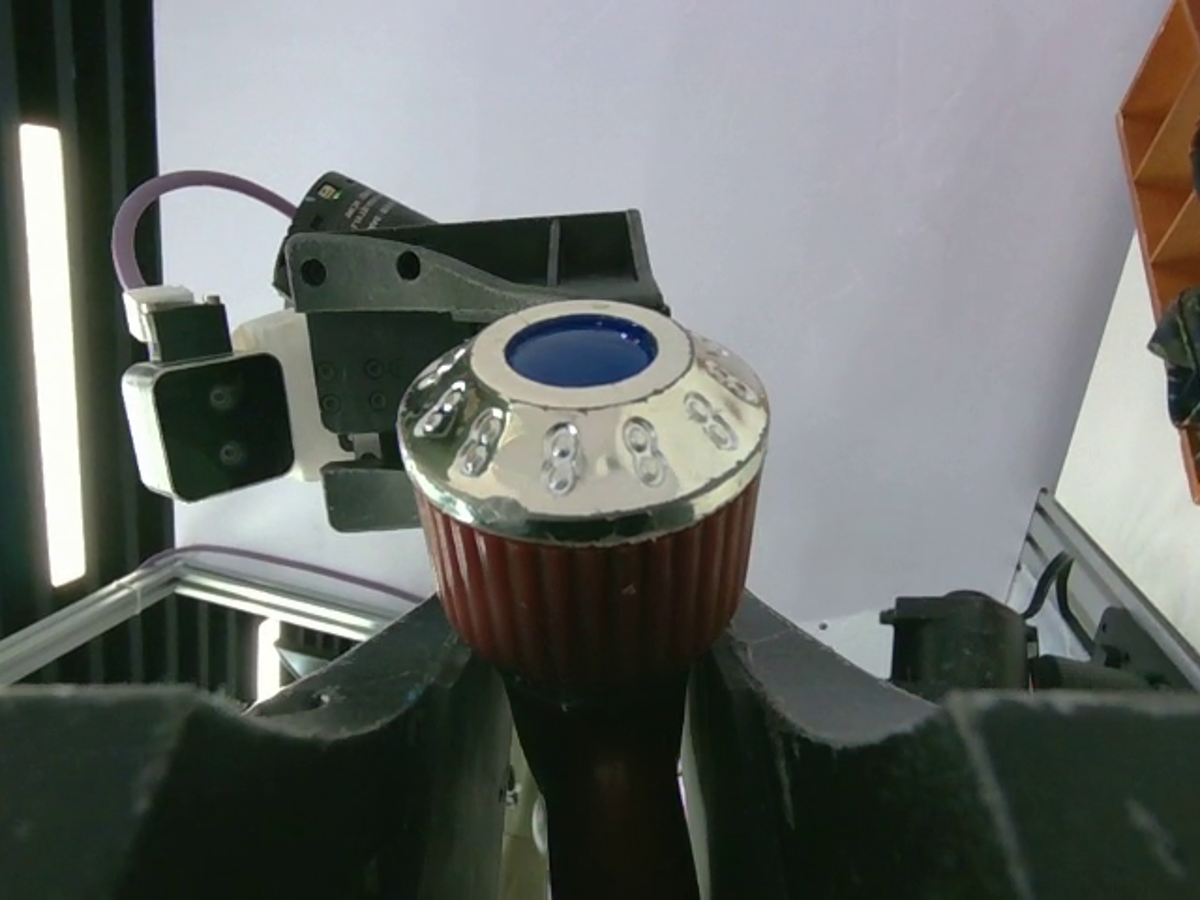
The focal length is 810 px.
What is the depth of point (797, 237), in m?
0.717
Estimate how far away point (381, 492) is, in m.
0.241
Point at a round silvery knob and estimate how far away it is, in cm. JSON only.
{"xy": [582, 426], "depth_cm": 7.4}
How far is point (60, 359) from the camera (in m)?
2.111
